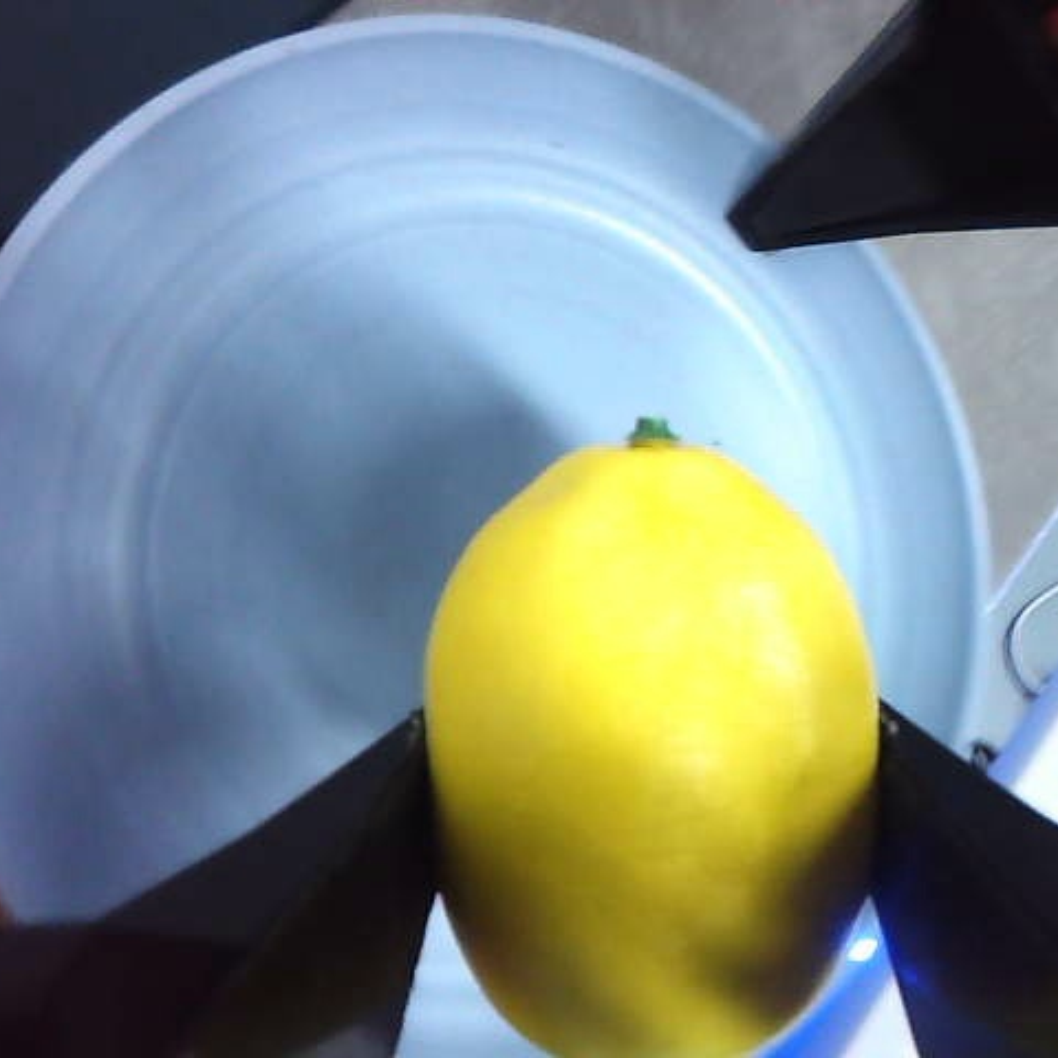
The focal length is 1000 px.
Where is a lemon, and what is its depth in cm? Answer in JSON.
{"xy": [653, 741], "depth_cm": 9.9}
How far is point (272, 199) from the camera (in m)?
0.202
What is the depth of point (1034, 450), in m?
0.383
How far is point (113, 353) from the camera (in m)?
0.187
